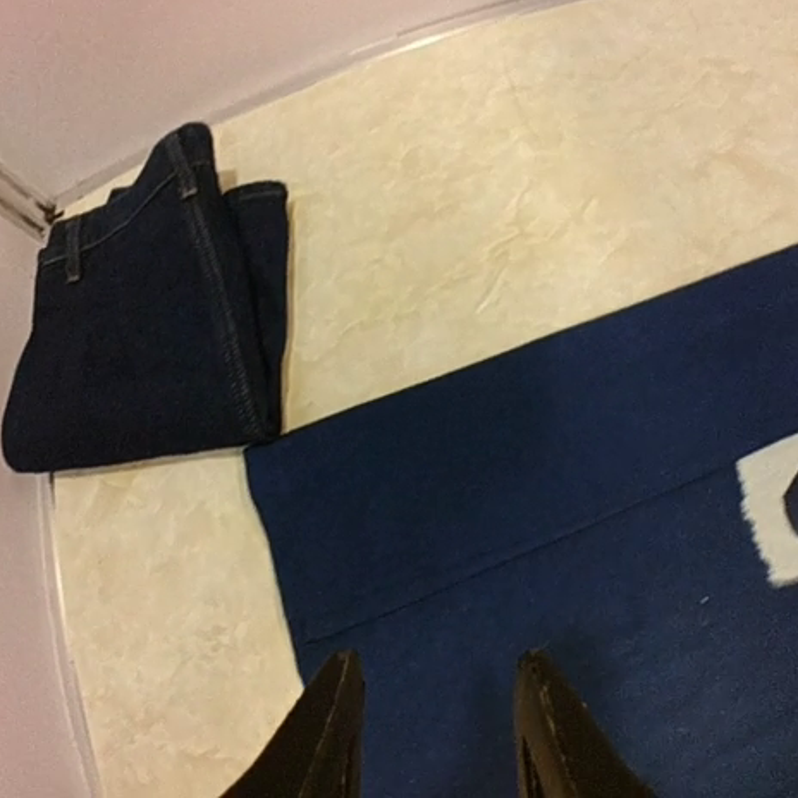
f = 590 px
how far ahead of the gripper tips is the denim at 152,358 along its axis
257 mm
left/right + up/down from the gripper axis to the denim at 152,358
left: 184 mm, down: 48 mm
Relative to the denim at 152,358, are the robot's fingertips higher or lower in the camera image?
lower
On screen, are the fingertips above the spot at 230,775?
yes
